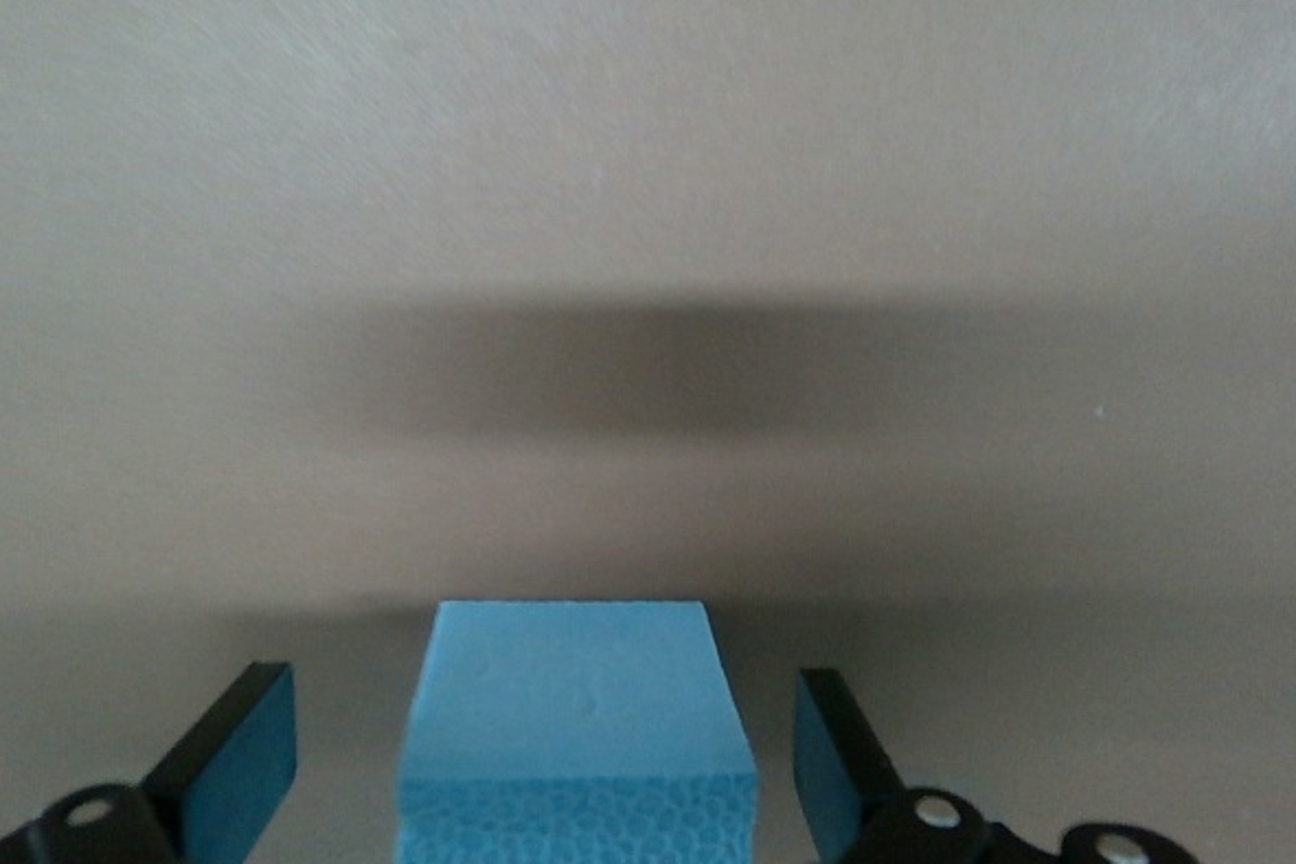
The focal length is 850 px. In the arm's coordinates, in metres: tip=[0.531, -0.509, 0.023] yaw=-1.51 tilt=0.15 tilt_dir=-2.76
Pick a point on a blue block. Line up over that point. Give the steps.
Blue block: pixel (571, 731)
Spot straight below the gripper: (547, 683)
Offset right in the picture ≈ 0.004 m
Offset up in the picture ≈ 0.005 m, after correcting for the viewing angle (in raw pixels, the point is below the landing spot)
Picture right, in the arm's axes = (cos(yaw), sin(yaw)) = (cos(-1.51), sin(-1.51)) = (0.061, -0.998)
Picture up, in the arm's axes = (-sin(yaw), cos(yaw)) = (0.998, 0.061)
Move = offset right × picture right + offset up × picture up = 0.004 × (0.061, -0.998) + 0.005 × (0.998, 0.061) = (0.005, -0.004) m
Goal = tip + move = (0.531, -0.509) + (0.005, -0.004) = (0.536, -0.513) m
Length of the move = √(0.005² + (-0.004)²) = 0.006 m
Lined up before the move (within 0.02 m)? 0.006 < 0.02, so yes
